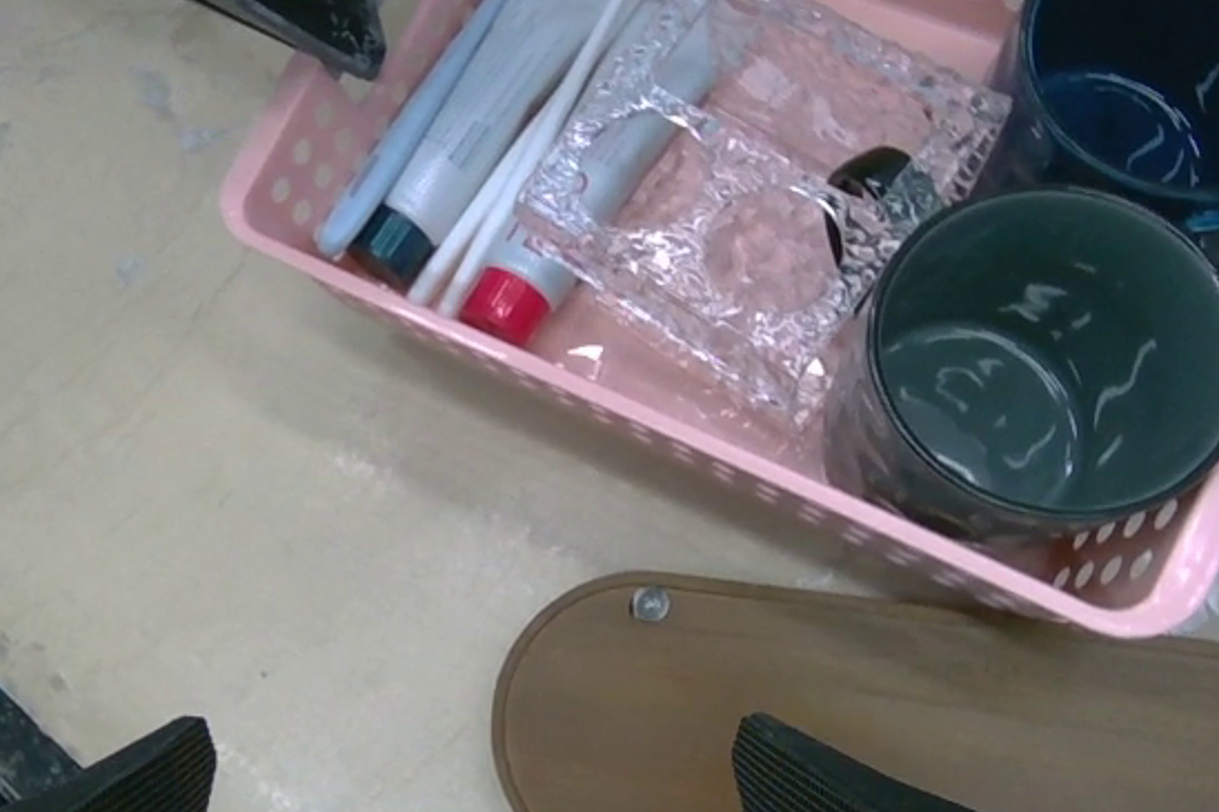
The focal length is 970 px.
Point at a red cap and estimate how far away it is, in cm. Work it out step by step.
Position in the image: (508, 308)
Opposite edges: (472, 289), (539, 323)
Size in the image = √((539 - 472)² + (323 - 289)²) = 75 px
True size ≈ 2.7 cm
Depth = focal length × true size / size in the image = 970 × 2.7 / 75 = 34.9 cm
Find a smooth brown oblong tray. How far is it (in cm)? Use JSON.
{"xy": [1208, 759], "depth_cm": 26.6}
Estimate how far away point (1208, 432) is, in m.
0.231
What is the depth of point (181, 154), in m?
0.454
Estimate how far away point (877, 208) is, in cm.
26.7
